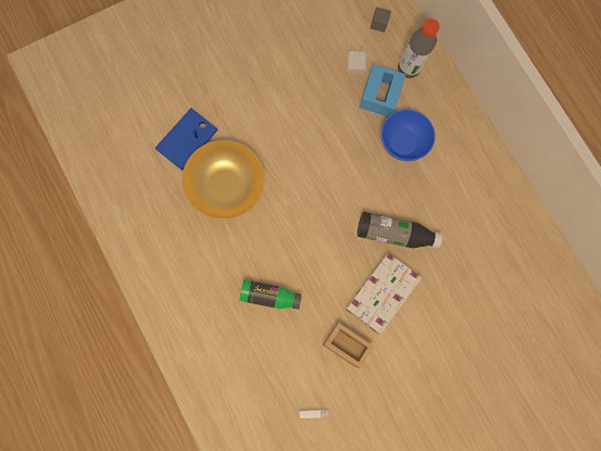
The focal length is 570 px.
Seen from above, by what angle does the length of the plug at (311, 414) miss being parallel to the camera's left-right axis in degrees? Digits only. 4
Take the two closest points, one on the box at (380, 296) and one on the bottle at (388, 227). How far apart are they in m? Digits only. 0.018
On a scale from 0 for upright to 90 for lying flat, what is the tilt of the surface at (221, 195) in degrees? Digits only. 90
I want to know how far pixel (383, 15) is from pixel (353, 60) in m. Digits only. 0.110
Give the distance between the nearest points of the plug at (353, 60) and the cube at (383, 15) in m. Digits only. 0.048
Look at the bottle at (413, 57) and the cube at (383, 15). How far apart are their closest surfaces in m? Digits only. 0.068
